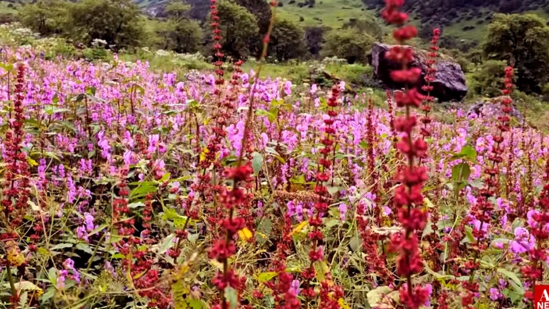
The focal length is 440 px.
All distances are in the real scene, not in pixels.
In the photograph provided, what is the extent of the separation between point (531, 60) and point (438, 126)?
31.3 meters

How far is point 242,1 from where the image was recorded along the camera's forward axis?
62.6m

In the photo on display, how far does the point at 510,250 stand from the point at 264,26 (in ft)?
185

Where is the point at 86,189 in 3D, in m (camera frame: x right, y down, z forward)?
(-1.22, 0.23, 2.82)

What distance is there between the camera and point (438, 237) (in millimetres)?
2443

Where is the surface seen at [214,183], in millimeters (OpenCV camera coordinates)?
(-291, 139, 2111)

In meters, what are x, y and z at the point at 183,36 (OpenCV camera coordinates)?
(-11.95, -15.51, 56.79)

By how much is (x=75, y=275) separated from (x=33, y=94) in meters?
2.32

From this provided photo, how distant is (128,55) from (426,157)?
1998 cm

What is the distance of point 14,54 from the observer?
21.4 ft

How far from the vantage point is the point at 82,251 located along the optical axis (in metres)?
2.61

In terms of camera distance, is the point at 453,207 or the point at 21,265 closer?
the point at 21,265

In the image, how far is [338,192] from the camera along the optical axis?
314 centimetres

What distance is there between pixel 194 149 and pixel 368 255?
1598 millimetres

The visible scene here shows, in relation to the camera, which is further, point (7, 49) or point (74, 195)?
point (7, 49)

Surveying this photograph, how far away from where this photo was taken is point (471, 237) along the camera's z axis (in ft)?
5.91

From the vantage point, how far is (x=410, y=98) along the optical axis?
26.5 inches

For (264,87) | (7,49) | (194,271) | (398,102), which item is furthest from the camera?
(7,49)

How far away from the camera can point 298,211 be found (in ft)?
8.65

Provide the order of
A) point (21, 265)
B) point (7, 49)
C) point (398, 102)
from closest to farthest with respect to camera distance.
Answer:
point (398, 102), point (21, 265), point (7, 49)

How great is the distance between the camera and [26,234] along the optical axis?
2563 mm

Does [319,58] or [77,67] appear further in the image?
[319,58]

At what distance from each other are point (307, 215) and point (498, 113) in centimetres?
1012
